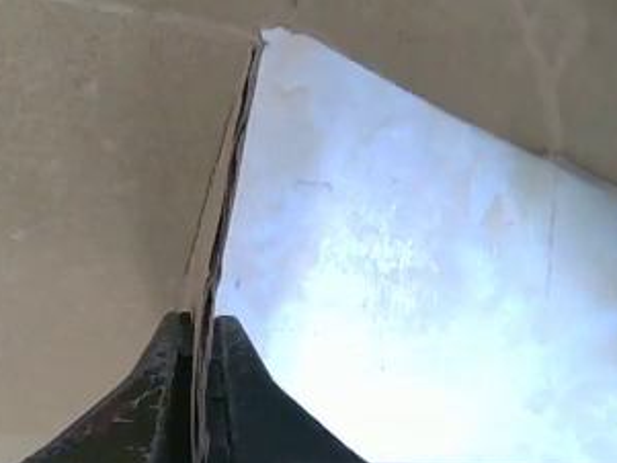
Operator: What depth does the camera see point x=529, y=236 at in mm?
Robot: 328mm.
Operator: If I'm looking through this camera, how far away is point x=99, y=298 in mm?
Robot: 251mm.
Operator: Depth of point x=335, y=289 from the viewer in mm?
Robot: 322mm.
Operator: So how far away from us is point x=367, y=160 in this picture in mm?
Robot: 315mm.
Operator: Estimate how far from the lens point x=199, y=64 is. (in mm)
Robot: 232mm.
